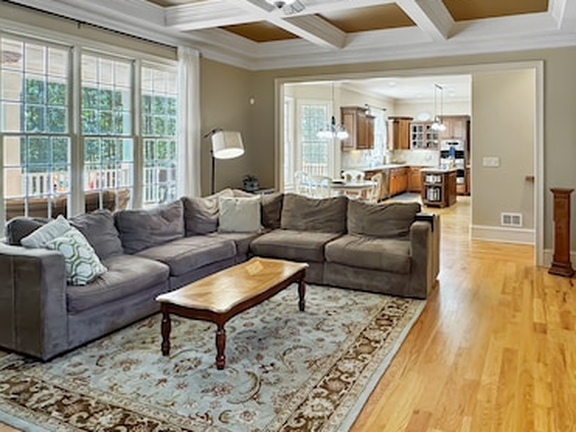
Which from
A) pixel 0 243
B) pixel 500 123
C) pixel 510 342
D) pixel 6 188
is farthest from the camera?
pixel 500 123

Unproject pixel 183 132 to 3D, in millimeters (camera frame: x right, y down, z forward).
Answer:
(-1267, -1060, 5832)

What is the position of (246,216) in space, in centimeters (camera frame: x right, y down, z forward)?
(-45, 0, 529)

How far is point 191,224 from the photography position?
5.23 m

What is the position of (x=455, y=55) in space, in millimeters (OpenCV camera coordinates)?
(2202, -2097, 5498)

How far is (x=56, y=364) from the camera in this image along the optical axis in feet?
10.4

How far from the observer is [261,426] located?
7.62 ft

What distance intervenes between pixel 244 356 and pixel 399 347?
1.10 meters

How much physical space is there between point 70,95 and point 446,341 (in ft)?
14.0

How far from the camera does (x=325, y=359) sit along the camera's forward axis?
9.87 ft

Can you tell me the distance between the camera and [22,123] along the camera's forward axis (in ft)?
14.5

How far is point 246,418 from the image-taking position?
240cm

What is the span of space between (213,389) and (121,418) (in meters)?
0.48

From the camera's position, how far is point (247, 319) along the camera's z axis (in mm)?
3780

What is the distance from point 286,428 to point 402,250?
2.33 metres

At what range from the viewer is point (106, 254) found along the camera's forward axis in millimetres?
4203

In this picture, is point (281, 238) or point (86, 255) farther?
point (281, 238)

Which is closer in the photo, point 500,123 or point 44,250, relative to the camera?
point 44,250

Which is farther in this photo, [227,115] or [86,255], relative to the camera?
[227,115]

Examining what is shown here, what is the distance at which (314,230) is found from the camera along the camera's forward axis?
5.14 metres

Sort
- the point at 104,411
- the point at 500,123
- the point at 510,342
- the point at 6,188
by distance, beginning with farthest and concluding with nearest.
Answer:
the point at 500,123
the point at 6,188
the point at 510,342
the point at 104,411

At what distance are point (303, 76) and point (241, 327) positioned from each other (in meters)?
4.31

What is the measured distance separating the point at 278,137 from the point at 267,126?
0.78ft
